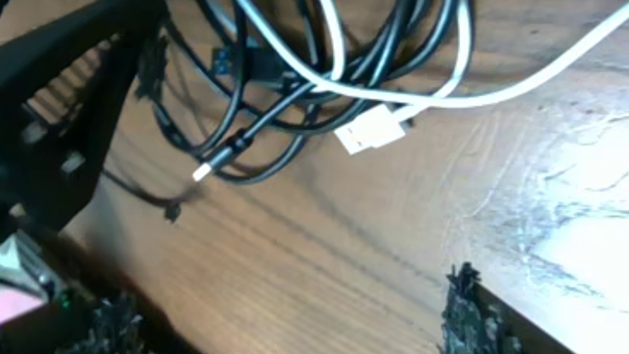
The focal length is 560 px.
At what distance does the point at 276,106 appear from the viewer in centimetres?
20.9

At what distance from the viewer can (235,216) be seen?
0.287 meters

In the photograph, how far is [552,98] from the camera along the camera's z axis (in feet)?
0.507

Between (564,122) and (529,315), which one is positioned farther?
(529,315)

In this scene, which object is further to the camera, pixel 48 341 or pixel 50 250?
pixel 50 250

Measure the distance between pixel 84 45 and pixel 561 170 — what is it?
14.4cm

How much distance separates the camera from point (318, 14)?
202mm

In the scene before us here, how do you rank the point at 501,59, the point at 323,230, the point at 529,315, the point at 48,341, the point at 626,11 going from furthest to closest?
the point at 48,341 → the point at 323,230 → the point at 529,315 → the point at 501,59 → the point at 626,11

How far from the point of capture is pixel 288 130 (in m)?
0.220

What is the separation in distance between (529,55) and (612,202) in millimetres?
45

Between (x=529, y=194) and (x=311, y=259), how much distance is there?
0.110 m

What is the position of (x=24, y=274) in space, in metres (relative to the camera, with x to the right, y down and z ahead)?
(-0.296, 0.100, 0.551)

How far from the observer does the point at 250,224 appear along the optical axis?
279 mm

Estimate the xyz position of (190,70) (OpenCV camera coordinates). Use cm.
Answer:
(-6.3, -5.4, 27.6)

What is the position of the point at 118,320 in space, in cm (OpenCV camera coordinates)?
(-3.2, 2.3, 9.0)

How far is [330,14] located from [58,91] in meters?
0.092

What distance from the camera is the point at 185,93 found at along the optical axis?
11.29 inches

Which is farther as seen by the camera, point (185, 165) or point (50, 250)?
point (50, 250)

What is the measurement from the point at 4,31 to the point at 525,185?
1.541ft

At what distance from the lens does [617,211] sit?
15.3 centimetres

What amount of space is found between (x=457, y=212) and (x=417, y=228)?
0.019 metres

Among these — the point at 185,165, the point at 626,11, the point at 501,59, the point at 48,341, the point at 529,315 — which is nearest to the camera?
the point at 626,11

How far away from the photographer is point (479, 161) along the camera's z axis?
0.581ft
